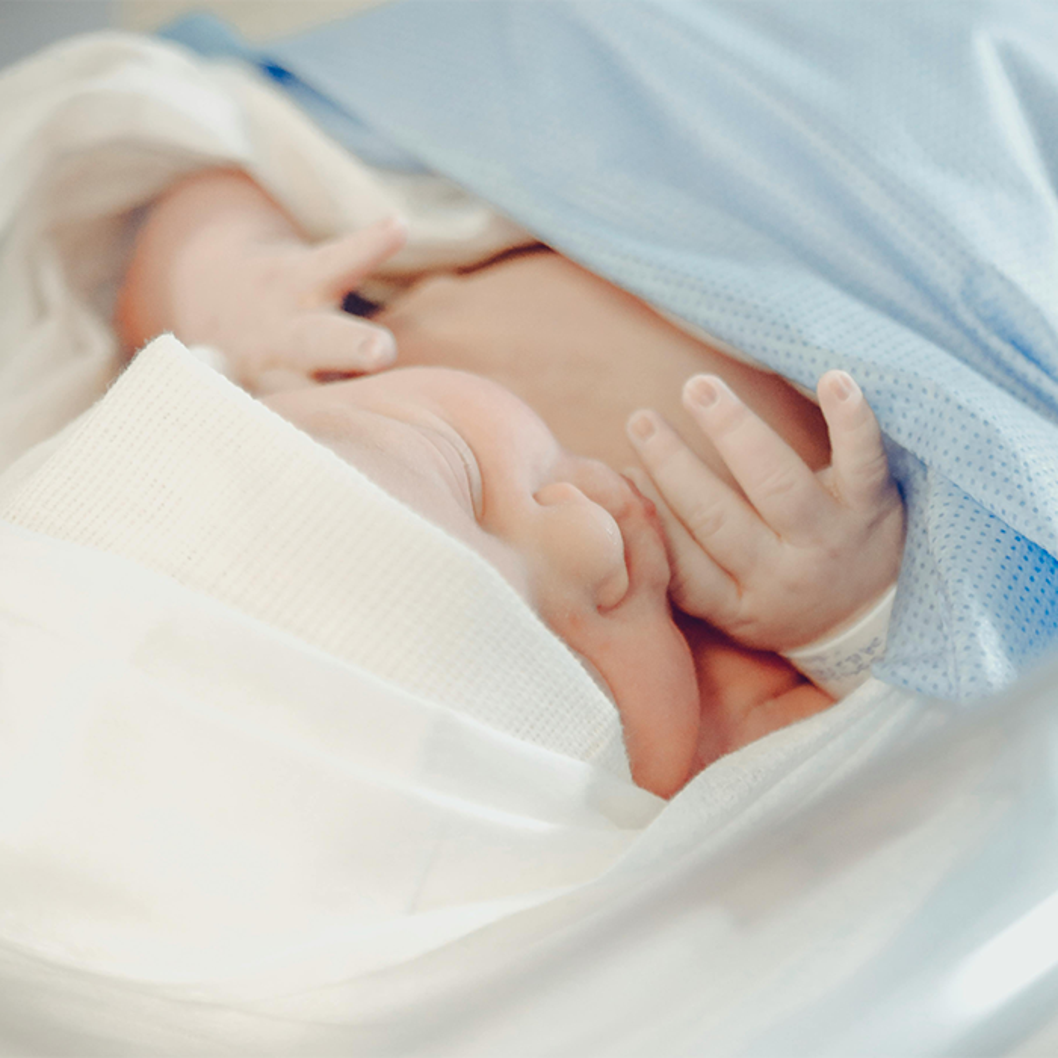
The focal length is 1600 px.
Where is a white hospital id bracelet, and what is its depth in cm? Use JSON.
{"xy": [847, 650], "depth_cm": 27.9}
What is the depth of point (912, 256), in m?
0.28
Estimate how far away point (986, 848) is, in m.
0.20
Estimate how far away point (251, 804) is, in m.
0.22
